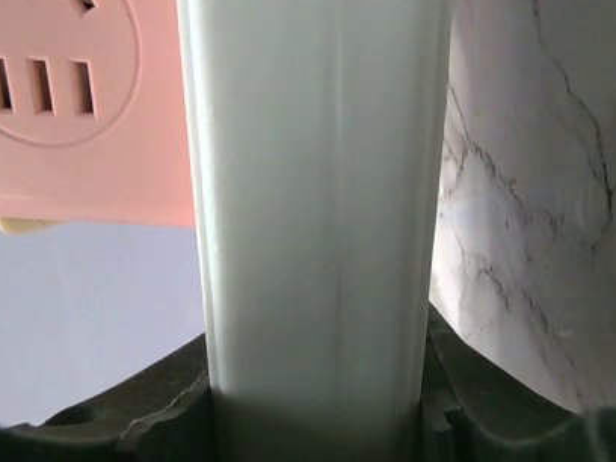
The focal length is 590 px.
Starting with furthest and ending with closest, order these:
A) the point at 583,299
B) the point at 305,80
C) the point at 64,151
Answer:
the point at 583,299 > the point at 64,151 > the point at 305,80

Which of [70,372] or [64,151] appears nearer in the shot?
[64,151]

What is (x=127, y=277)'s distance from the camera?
2.121 ft

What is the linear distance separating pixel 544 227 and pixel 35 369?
2.016 ft

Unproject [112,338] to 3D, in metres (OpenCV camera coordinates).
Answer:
(-0.204, 0.113, 0.641)

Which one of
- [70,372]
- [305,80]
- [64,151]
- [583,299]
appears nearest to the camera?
[305,80]

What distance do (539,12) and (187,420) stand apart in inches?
3.92

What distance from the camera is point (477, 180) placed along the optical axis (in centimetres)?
15.9

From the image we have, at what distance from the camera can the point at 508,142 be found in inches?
5.44

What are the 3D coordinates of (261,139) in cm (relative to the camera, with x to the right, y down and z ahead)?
(-0.5, -1.0, 6.8)

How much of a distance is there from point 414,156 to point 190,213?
42 mm

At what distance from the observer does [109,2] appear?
3.37 inches

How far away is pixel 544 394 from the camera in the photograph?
5.75 inches

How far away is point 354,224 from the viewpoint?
0.071 metres

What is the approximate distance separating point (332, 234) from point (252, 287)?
1.2 centimetres

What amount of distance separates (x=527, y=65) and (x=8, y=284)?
24.48 inches

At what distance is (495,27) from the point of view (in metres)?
0.133

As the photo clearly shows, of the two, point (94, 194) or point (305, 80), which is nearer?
point (305, 80)

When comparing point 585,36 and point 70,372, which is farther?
point 70,372

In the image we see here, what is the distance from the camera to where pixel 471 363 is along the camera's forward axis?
93mm

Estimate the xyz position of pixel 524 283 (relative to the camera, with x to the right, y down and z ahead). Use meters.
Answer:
(0.055, 0.013, 0.145)

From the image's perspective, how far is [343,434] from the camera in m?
0.082
